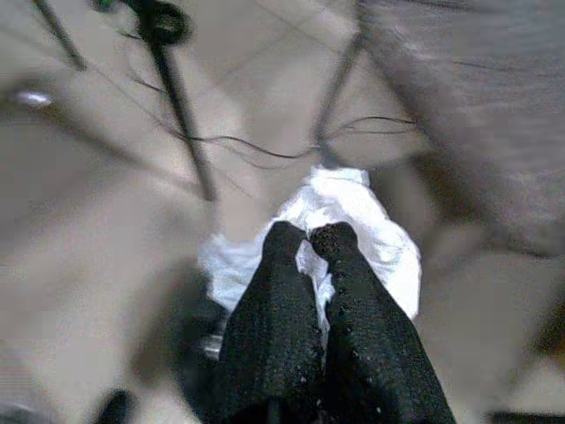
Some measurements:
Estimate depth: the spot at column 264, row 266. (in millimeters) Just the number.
73
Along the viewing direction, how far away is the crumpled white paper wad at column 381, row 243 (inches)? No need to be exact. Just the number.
4
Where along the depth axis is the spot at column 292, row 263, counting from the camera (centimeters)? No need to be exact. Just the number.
7
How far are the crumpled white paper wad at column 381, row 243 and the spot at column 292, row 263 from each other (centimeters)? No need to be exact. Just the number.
4
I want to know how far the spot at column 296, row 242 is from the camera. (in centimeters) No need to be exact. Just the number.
8
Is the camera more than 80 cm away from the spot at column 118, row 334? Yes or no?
No.
